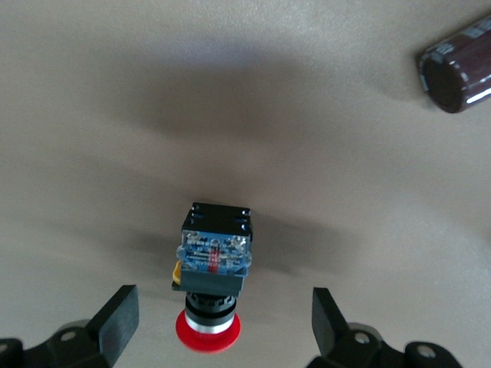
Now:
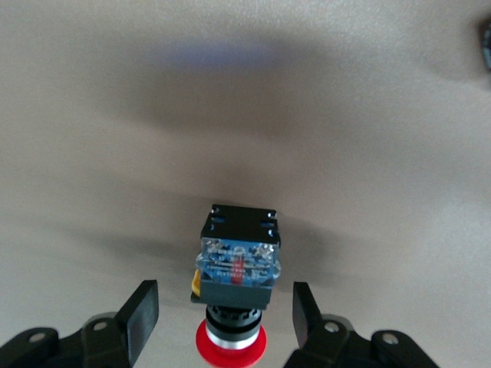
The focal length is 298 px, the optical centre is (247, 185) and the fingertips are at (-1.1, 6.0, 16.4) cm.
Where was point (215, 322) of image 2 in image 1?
[194, 308]
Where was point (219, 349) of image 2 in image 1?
[197, 334]
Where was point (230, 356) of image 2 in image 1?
[207, 341]
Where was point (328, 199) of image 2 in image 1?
[296, 198]
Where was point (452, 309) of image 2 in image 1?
[406, 299]
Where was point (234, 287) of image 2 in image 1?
[210, 275]
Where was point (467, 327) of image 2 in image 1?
[419, 316]
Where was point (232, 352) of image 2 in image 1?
[209, 336]
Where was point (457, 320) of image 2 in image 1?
[411, 309]
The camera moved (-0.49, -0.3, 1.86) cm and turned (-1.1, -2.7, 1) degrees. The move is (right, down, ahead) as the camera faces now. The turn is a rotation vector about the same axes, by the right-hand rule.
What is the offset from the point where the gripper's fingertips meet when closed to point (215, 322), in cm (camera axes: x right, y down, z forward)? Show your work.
In image 1: (194, 308)
Lens distortion: small
Without the rotation = (194, 308) rotated by (1.1, 2.7, -1) degrees = (211, 301)
Parallax in y = 301 - 322 = -21 px
Pixels from centre = 301 - 185 = 116 px
Depth = (focal length * move down - pixels from centre * move ahead) / parallax = (298 * (-0.3) - 116 * 1.86) / (-21) = (-89.4 - 215.76) / (-21) = -305.16 / (-21) = 14.5 cm
Right of the camera = (x - centre x) * depth / focal length = (215 - 247) * 14.5 / 298 = -1.6 cm
Down from the camera = (y - centre y) * depth / focal length = (322 - 185) * 14.5 / 298 = 6.7 cm
From the fingertips = (right, down, depth) - fingertips = (-1.6, 6.7, 14.5) - (-1.1, 6.0, 16.4) = (-0.5, 0.7, -1.9) cm
Between the fingers? yes
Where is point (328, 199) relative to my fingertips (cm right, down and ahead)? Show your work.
In image 1: (296, 198)
Lens distortion: small, but the shift is too small to rely on once the turn is undone
Estimated depth ~ 14.4 cm
Right of the camera = (x - centre x) * depth / focal length = (328 - 247) * 14.4 / 298 = 3.9 cm
Down from the camera = (y - centre y) * depth / focal length = (199 - 185) * 14.4 / 298 = 0.7 cm
From the fingertips = (right, down, depth) - fingertips = (3.9, 0.7, 14.4) - (-1.1, 6.0, 16.4) = (5.0, -5.3, -2.0) cm
Between the fingers? no
